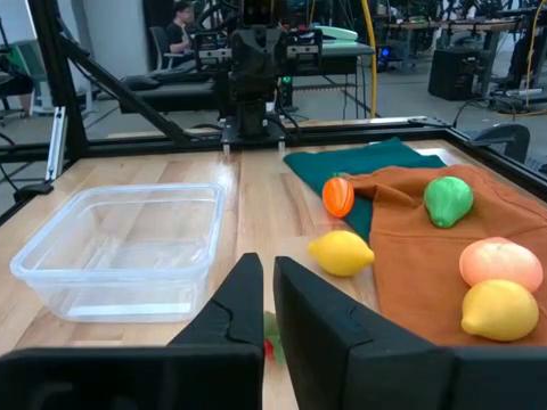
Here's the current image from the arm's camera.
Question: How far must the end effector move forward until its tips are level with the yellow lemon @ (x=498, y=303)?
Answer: 129 mm

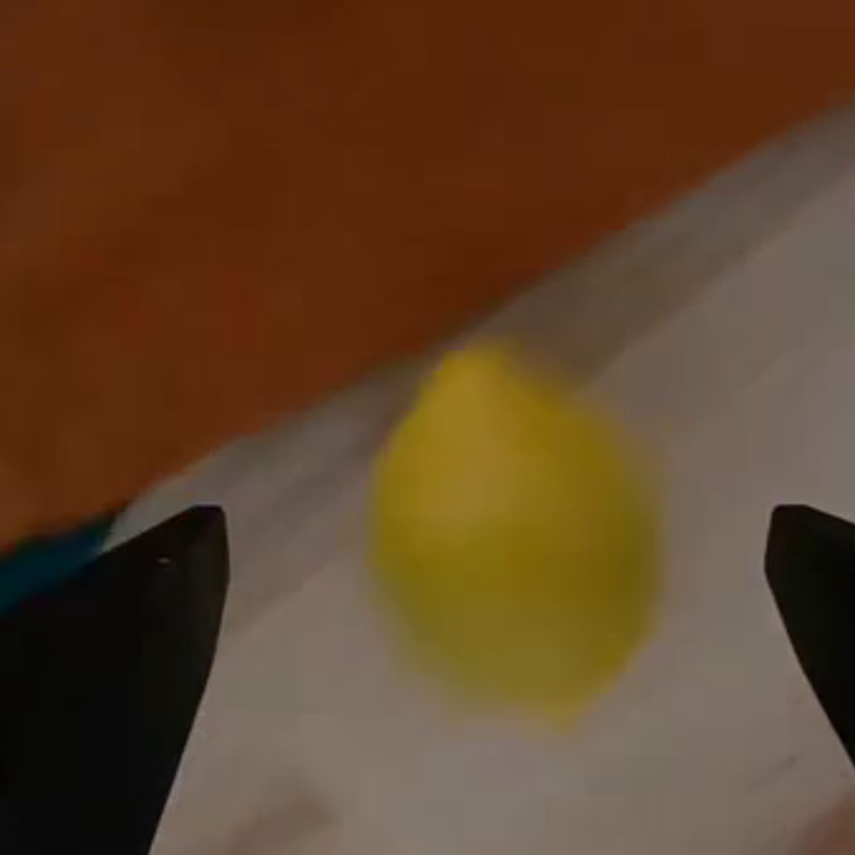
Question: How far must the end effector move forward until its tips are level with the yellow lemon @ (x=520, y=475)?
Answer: 17 mm

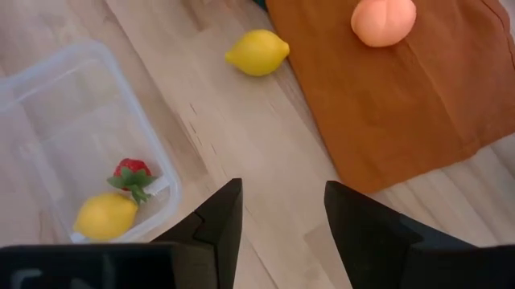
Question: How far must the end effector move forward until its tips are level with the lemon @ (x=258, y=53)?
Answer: 167 mm

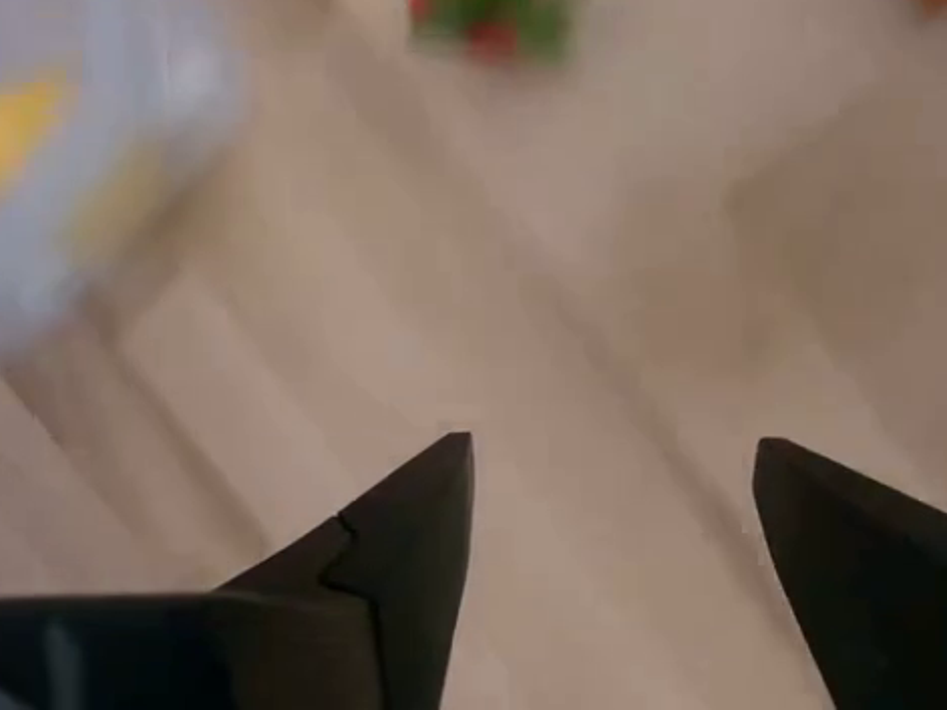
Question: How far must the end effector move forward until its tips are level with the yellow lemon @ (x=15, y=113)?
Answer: 87 mm

